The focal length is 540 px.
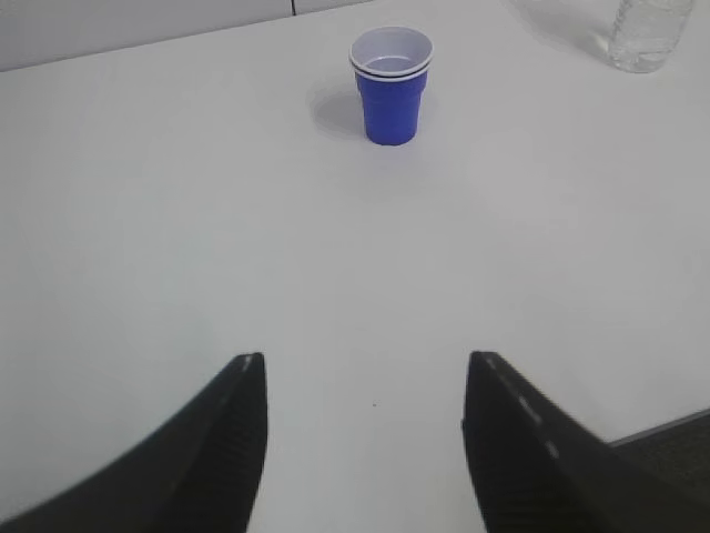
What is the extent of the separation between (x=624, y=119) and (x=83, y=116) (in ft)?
1.768

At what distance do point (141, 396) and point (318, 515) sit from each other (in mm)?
145

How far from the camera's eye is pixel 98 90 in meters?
0.595

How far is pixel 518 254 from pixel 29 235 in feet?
1.339

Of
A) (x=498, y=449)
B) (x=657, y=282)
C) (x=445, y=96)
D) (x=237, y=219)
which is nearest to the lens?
(x=498, y=449)

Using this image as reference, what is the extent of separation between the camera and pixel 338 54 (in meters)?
0.618

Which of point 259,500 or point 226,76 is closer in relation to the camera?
point 259,500

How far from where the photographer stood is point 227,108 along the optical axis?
567 millimetres

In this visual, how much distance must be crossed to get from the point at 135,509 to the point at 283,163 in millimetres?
459

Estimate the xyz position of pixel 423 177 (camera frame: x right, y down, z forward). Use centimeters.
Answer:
(6.1, -6.5, 49.2)

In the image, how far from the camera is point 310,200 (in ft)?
1.576

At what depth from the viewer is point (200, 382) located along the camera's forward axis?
37.6 cm

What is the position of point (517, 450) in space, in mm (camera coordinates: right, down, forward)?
(27, 33, 91)

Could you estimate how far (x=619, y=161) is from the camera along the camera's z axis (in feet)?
1.608

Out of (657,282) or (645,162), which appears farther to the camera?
(645,162)

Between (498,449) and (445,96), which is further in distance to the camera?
(445,96)

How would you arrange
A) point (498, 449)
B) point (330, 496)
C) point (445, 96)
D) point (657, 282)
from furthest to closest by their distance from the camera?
point (445, 96) → point (657, 282) → point (330, 496) → point (498, 449)

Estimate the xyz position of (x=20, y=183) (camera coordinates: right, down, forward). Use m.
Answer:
(-0.309, -0.060, 0.510)

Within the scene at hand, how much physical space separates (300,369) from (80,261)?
0.211 m

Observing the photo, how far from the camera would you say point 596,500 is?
7.0cm

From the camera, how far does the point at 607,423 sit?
345mm

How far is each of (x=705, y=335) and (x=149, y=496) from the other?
1.347 feet

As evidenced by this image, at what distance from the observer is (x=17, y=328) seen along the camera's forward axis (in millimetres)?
411
